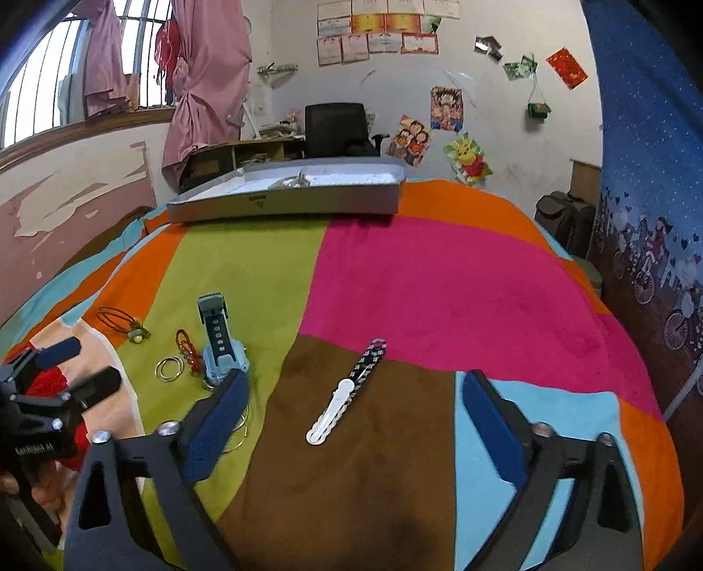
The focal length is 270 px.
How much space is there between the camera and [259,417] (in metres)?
0.183

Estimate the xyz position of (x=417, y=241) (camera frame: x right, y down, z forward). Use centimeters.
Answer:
(6.6, -5.6, 26.9)

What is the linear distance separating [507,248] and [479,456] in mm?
215

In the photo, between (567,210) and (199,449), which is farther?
(567,210)

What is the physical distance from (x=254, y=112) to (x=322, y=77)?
616 mm

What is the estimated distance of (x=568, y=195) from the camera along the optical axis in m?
0.978

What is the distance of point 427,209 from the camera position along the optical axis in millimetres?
310

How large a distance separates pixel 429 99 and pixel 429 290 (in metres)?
2.056

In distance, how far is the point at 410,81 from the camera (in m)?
1.530

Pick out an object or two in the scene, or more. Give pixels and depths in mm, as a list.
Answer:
- hair clip (347, 391): 194 mm
- blanket (440, 286): 242 mm

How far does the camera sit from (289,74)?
5.381 ft

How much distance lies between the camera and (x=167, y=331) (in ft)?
0.822

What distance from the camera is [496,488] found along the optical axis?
0.118 metres

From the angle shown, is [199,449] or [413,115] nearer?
[199,449]

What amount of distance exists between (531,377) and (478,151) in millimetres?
2090

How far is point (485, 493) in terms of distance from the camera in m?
0.118

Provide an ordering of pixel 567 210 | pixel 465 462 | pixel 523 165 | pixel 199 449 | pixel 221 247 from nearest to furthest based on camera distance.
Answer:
1. pixel 199 449
2. pixel 465 462
3. pixel 221 247
4. pixel 567 210
5. pixel 523 165

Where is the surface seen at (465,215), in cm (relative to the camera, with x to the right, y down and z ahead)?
(13.7, -9.8, 30.2)
